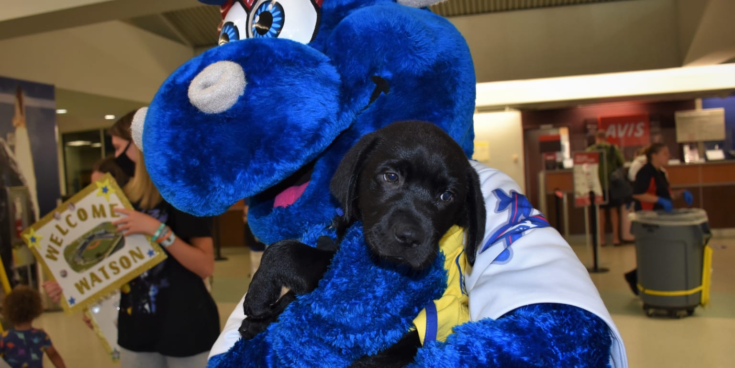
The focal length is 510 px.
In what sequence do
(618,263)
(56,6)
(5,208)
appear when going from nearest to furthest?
(56,6), (5,208), (618,263)

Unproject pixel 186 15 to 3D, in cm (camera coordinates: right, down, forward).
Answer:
(-318, -296, 898)

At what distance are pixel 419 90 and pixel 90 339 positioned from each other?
20.2 feet

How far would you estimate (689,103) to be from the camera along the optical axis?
1118 cm

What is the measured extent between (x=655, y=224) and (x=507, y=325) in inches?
205

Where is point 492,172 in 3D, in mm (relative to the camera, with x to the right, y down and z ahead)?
(252, -24, 1033)

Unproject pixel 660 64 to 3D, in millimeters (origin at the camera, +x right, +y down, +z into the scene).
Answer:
(5033, -2054, 8805)

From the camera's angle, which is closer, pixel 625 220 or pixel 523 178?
pixel 625 220

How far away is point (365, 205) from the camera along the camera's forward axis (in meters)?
0.95

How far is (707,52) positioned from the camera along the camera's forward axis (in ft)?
24.8

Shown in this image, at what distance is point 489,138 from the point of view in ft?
35.6

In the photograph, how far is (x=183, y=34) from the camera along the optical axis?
9.42 metres

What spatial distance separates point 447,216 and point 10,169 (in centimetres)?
679

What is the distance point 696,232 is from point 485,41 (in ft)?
16.0

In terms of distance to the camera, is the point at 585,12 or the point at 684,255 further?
the point at 585,12

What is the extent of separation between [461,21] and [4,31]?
649cm

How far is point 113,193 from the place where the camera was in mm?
2373

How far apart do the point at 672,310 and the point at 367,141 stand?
214 inches

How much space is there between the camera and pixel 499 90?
8156 millimetres

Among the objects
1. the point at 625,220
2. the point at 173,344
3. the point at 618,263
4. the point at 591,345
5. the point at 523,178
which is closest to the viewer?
the point at 591,345

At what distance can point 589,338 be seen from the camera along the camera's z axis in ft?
2.26

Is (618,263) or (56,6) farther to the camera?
(618,263)

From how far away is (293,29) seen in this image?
3.53 feet
